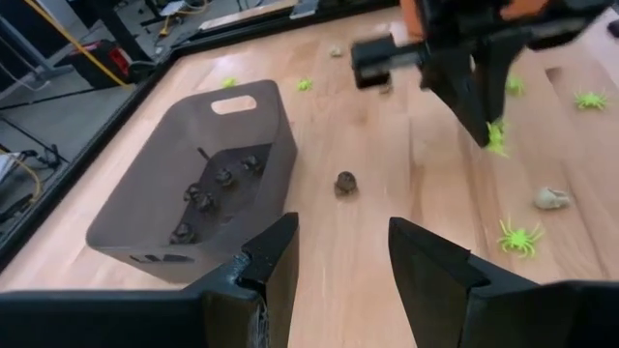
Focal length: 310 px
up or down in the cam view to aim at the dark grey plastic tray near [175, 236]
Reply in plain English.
Down from the camera's view.
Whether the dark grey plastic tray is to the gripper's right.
no
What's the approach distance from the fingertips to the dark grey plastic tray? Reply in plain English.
Approximately 18.2 cm.
